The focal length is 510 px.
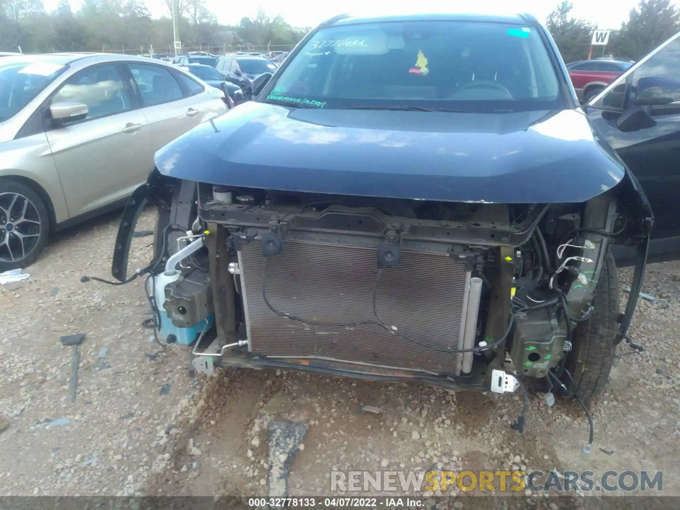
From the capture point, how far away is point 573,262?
221 cm

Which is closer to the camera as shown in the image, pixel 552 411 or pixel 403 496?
pixel 403 496

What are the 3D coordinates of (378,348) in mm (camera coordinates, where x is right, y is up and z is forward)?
(169, -413, 2258)

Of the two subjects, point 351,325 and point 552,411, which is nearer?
point 351,325

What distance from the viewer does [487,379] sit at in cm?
221

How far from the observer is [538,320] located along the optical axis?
2072 mm

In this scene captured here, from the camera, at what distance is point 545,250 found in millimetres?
2256

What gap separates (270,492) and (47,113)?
3.54 m

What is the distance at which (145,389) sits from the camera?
2.77m

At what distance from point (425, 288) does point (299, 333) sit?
621mm

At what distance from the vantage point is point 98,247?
456cm

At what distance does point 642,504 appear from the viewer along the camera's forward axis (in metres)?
2.11

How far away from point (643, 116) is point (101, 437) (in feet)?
12.1

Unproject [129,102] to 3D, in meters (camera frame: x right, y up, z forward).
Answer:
(-2.02, 1.47, 4.90)

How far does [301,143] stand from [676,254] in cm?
270

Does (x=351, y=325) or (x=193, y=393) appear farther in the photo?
(x=193, y=393)

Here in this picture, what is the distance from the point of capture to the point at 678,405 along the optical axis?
2.66 metres

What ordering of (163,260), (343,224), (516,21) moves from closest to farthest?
(343,224) < (163,260) < (516,21)

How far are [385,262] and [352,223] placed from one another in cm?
22

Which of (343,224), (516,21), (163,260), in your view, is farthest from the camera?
(516,21)

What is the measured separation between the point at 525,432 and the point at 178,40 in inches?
1304

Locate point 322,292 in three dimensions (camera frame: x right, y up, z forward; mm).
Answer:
(-77, -162, 2191)

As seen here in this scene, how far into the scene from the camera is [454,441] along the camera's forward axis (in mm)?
2414
